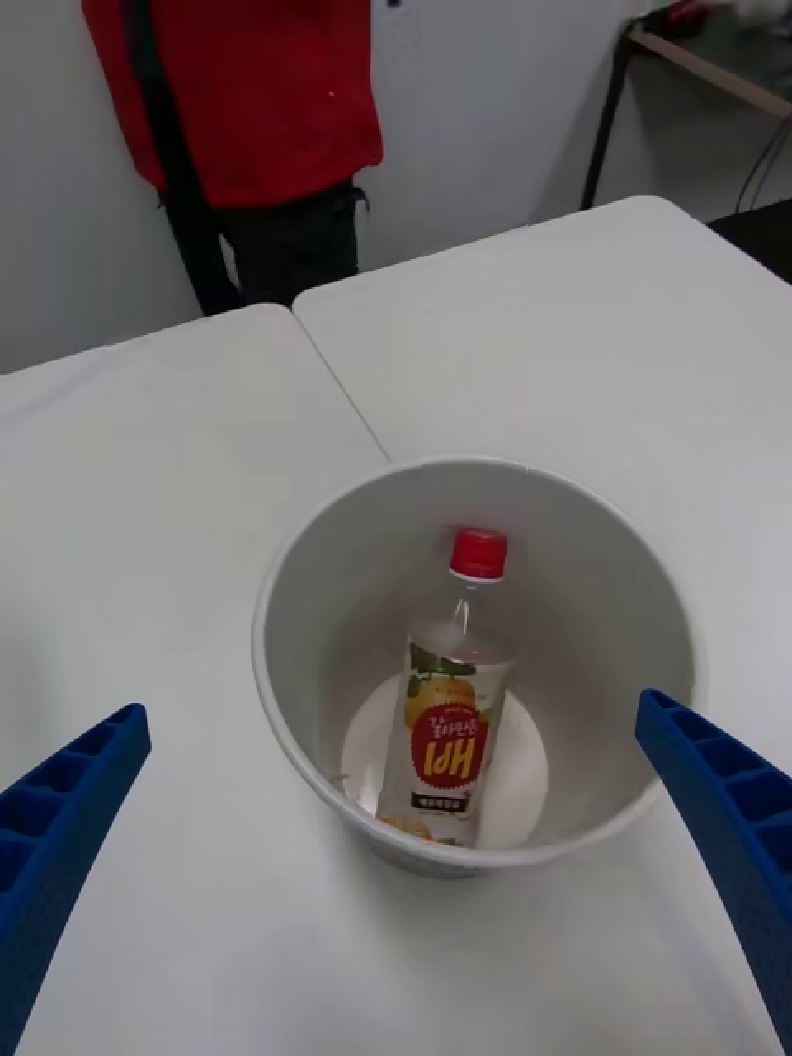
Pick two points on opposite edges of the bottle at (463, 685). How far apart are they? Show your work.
Actual size ~ 6.1 cm
Edges: (402, 675), (503, 693)
Size in the image = sqrt((503 - 402)**2 + (693 - 675)**2) = 103 px
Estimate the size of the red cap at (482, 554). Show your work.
Actual size ~ 3.0 cm
Edges: (454, 550), (505, 558)
Size in the image = sqrt((505 - 454)**2 + (558 - 550)**2) = 52 px
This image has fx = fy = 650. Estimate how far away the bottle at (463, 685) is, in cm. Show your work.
Depth = focal length * actual size / size in the image = 650 * 6.1 / 103 = 38.5 cm
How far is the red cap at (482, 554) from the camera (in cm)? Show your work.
Depth = focal length * actual size / size in the image = 650 * 3.0 / 52 = 37.5 cm
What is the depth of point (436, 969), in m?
0.411
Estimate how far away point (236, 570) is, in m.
0.588
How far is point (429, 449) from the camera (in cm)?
66.9
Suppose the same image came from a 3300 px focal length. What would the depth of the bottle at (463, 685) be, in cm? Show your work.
Depth = focal length * actual size / size in the image = 3300 * 6.1 / 103 = 195.4 cm
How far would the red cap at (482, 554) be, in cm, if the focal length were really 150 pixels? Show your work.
Depth = focal length * actual size / size in the image = 150 * 3.0 / 52 = 8.7 cm
